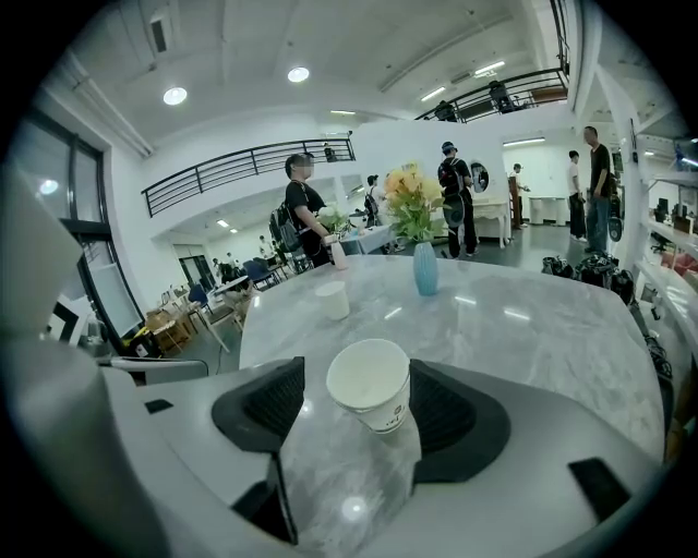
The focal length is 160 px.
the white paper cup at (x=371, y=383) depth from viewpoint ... 0.12m
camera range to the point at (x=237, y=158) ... 3.02m
